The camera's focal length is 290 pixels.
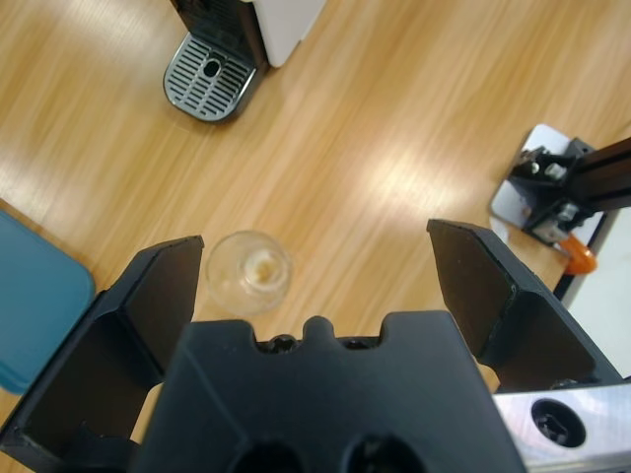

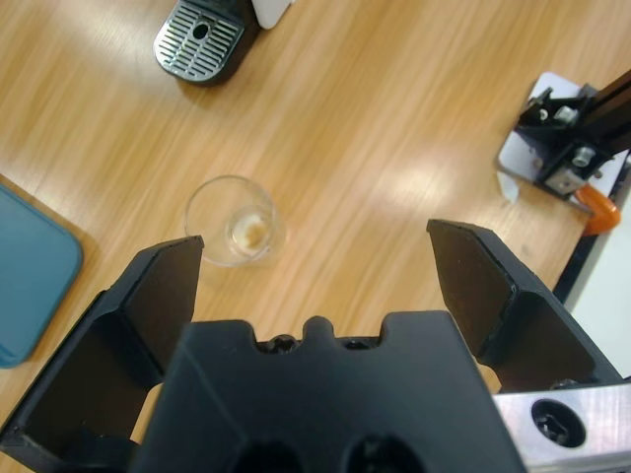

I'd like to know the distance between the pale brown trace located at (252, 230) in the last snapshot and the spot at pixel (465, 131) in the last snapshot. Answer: 244mm
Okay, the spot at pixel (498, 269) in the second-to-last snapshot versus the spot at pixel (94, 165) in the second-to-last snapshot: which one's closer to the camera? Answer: the spot at pixel (498, 269) in the second-to-last snapshot
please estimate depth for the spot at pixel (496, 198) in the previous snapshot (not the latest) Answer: 316mm
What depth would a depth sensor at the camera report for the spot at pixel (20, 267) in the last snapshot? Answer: 319mm
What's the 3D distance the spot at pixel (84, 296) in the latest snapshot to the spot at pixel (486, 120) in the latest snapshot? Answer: 464mm
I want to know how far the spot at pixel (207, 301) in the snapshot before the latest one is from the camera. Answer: 327mm
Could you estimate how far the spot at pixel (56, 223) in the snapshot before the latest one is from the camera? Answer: 328mm
